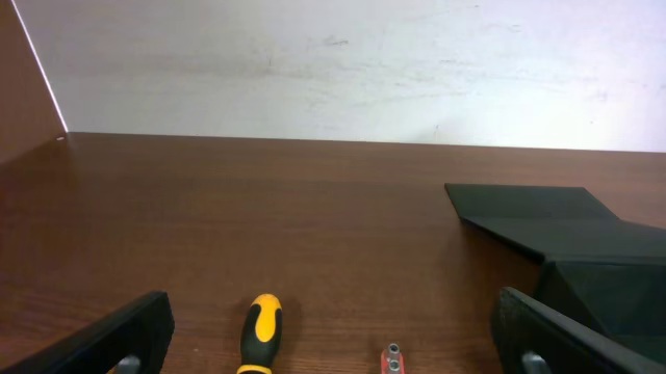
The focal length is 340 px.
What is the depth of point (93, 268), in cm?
34.0
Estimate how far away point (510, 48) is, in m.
0.536
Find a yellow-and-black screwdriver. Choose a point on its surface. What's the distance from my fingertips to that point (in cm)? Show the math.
Where the fingertips would meet: pixel (330, 307), depth ≈ 9.5 cm
Yellow-and-black screwdriver: pixel (262, 327), depth ≈ 24.8 cm
Ahead = object depth - fingertip depth = 24.8 - 9.5 = 15.3 cm
Right of the fingertips ≈ -5.2 cm
Down from the fingertips ≈ 7.0 cm
Straight-line distance = sqrt(ahead^2 + right^2 + down^2) = sqrt(15.3^2 + (-5.2)^2 + 7.0^2) = 17.6 cm
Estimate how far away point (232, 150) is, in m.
0.586
